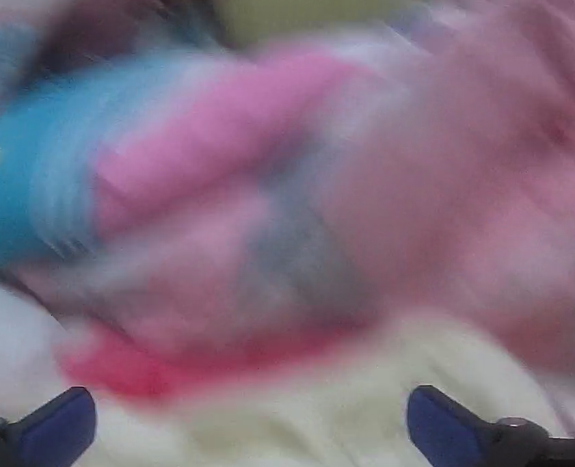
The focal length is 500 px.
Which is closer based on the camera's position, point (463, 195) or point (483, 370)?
point (483, 370)

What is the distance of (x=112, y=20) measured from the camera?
894 mm

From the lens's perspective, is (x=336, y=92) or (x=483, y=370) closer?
(x=483, y=370)

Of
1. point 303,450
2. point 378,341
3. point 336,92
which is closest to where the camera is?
point 303,450

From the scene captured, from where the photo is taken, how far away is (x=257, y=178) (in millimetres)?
561

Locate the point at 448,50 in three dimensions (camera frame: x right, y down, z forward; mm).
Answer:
(149, -169, 433)

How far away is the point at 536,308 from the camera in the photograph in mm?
374

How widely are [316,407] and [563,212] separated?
26.7 centimetres

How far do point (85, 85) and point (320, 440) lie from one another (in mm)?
572

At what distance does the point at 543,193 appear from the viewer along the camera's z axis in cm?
42.8

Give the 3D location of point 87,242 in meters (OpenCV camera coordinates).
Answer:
(-0.232, 0.008, 0.562)

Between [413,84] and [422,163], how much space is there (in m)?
0.07

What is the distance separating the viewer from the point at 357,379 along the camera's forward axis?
0.41 meters

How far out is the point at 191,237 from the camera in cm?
52.4

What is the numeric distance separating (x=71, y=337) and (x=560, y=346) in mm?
539

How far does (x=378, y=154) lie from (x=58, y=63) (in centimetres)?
74.9

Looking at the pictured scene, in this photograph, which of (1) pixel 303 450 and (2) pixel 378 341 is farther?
(2) pixel 378 341

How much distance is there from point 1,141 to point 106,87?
0.16 meters

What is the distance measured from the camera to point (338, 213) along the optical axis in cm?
44.8

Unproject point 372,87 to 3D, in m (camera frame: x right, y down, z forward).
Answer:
(0.090, -0.154, 0.521)

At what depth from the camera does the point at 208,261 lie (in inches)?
19.79

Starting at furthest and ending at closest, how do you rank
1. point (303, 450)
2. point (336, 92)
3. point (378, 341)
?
1. point (336, 92)
2. point (378, 341)
3. point (303, 450)

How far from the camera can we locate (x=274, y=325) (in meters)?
0.49
